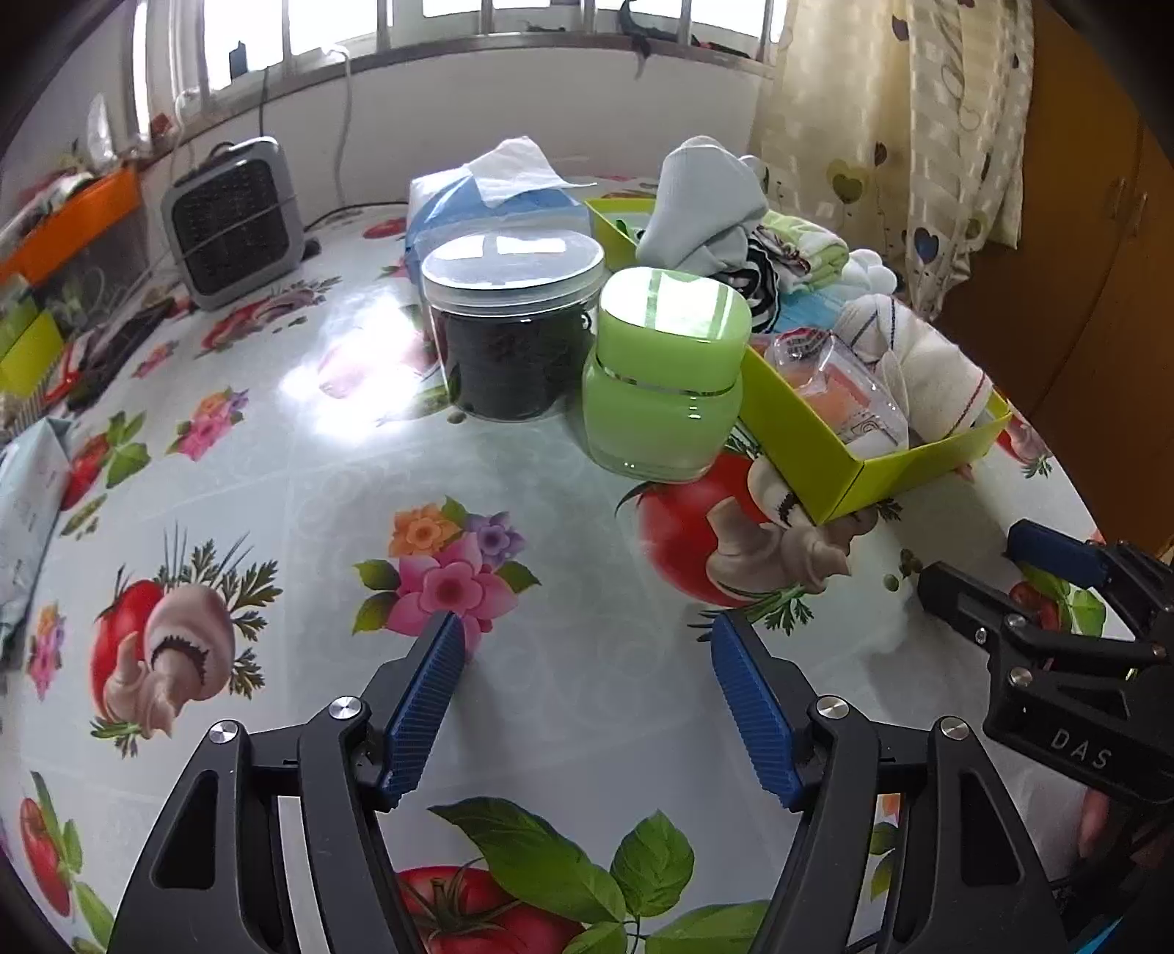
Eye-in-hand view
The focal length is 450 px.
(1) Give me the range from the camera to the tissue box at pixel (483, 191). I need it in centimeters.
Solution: 17.4
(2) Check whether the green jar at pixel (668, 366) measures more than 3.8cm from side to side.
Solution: Yes.
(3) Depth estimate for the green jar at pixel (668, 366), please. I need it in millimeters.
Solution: 121
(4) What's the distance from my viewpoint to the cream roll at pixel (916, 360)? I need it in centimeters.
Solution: 14.3
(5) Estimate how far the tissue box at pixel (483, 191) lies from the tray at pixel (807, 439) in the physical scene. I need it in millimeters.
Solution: 179
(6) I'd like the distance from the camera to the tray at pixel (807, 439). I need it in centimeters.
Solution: 14.0
